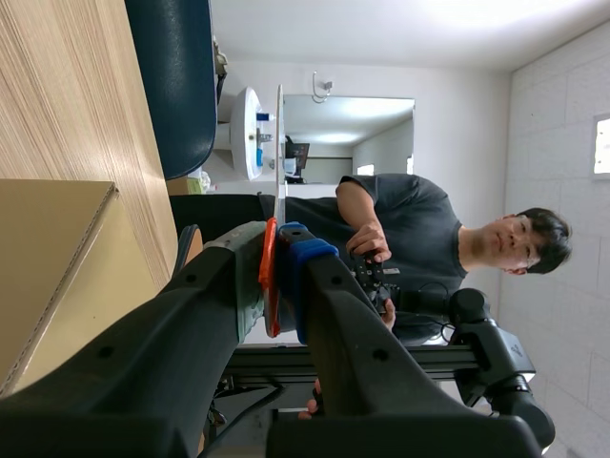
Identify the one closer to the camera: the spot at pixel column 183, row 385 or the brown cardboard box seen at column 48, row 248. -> the spot at pixel column 183, row 385
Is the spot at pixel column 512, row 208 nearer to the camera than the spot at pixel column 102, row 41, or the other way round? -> the spot at pixel column 102, row 41
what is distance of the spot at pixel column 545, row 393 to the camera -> 7.7 ft
